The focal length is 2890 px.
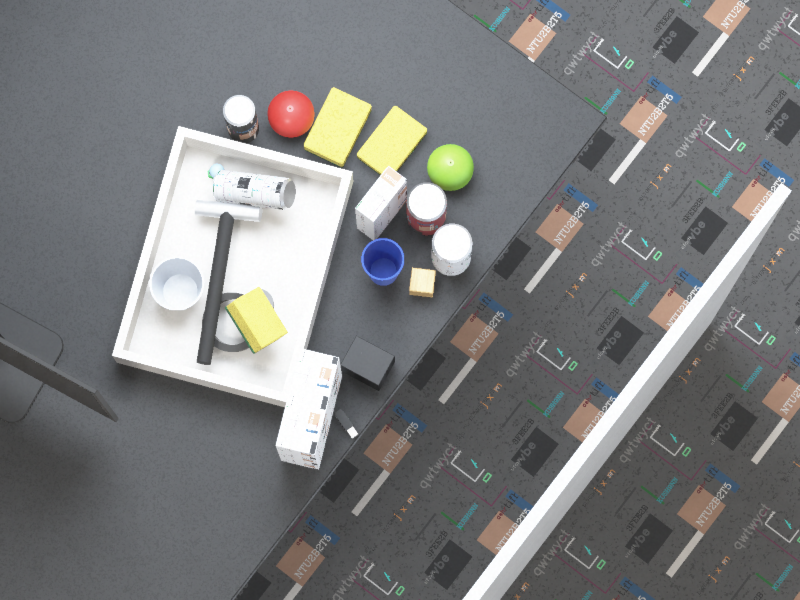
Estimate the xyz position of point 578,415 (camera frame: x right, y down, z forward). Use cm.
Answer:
(35.5, 23.0, 575.2)

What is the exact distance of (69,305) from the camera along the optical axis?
483.1 cm

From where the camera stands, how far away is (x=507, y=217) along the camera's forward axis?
15.925 ft

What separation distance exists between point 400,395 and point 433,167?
103.9cm

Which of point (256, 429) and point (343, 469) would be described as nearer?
point (256, 429)

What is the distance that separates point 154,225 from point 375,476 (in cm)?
112.4

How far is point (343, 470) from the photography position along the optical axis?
18.813ft

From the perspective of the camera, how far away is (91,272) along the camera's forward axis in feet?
15.881

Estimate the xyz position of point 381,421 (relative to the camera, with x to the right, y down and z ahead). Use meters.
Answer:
(-0.037, 0.242, 5.751)

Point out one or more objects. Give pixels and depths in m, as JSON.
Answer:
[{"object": "box", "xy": [367, 363], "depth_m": 4.744}, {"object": "can", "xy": [241, 119], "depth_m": 4.748}]

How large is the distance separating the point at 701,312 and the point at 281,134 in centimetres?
76.7

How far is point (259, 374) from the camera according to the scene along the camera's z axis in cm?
480.6

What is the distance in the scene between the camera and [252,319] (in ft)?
15.501

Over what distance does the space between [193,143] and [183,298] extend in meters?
0.261

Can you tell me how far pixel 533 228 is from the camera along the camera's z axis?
19.089 ft

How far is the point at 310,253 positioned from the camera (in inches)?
190.61

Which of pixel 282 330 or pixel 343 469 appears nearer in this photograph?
pixel 282 330
